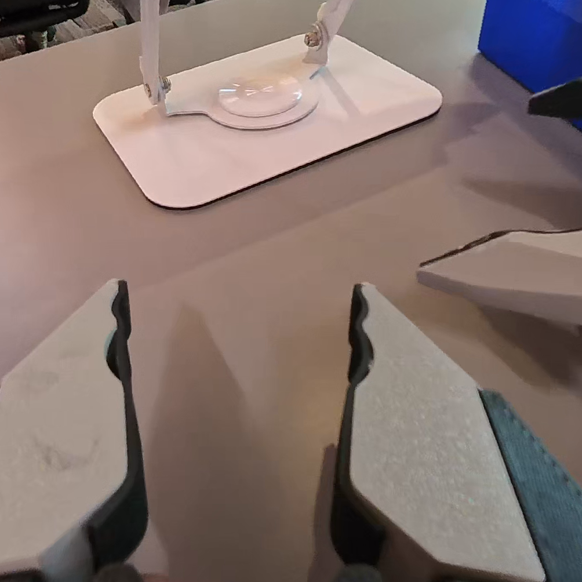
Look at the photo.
[request] For this image, determine the depth of the surface at 368,466. A rough figure will do.
[reply] 7 centimeters
[request] For this image, determine the depth of the surface at 498,239. A rough figure will do.
[reply] 13 centimeters
[request] For this image, determine the depth of the surface at 205,5. A rough figure will do.
[reply] 50 centimeters
[request] For this image, determine the depth of the surface at 153,324. A rough figure will do.
[reply] 22 centimeters
[request] For this image, determine the depth of the surface at 159,489. A rough figure will do.
[reply] 17 centimeters
